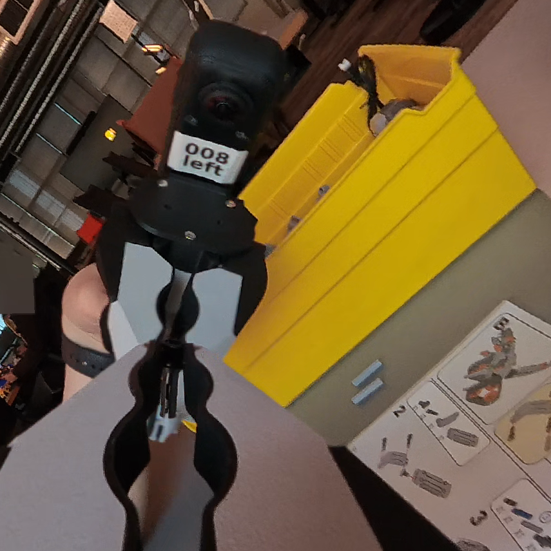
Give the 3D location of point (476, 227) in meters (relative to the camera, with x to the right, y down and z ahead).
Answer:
(0.122, -0.022, 0.380)

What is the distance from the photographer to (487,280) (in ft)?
1.152

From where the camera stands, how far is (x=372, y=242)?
37.0cm

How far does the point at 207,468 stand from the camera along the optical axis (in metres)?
0.099

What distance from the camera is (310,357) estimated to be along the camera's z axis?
0.400m

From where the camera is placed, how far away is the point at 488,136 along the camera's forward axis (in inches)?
14.02

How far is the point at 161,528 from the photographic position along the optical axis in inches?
16.91

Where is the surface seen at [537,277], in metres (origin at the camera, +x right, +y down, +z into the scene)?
(0.136, 0.009, 0.321)

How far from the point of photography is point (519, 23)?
1.890 feet

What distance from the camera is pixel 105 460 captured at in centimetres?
8.2

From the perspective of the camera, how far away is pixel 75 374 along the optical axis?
372 millimetres
